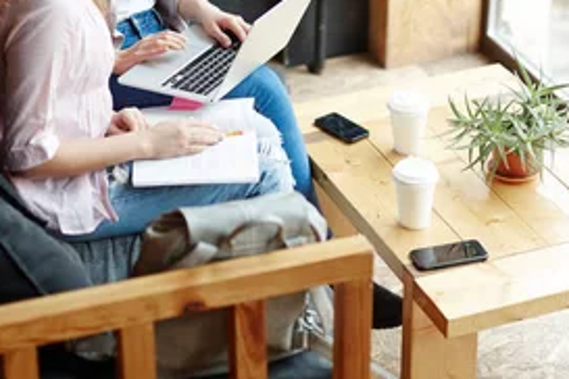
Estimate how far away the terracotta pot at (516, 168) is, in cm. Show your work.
Edges: (493, 168), (540, 168)
Physical size ≈ 9.5 cm
Size in the image = 540 - 493 = 47 px
Focal length ≈ 1610 px
Depth = focal length * physical size / size in the image = 1610 * 9.5 / 47 = 325.4 cm
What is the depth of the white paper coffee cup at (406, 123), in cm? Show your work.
Edges: (406, 91), (414, 155)
Physical size ≈ 13.3 cm
Size in the image = sqrt((414 - 406)^2 + (155 - 91)^2) = 64 px
Depth = focal length * physical size / size in the image = 1610 * 13.3 / 64 = 334.6 cm
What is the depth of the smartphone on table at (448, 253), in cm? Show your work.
Edges: (410, 262), (485, 248)
Physical size ≈ 14.2 cm
Size in the image = sqrt((485 - 410)^2 + (262 - 248)^2) = 76 px
Depth = focal length * physical size / size in the image = 1610 * 14.2 / 76 = 300.8 cm
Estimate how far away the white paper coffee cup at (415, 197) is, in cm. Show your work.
Edges: (415, 156), (415, 230)
Physical size ≈ 14.1 cm
Size in the image = 230 - 156 = 74 px
Depth = focal length * physical size / size in the image = 1610 * 14.1 / 74 = 306.8 cm
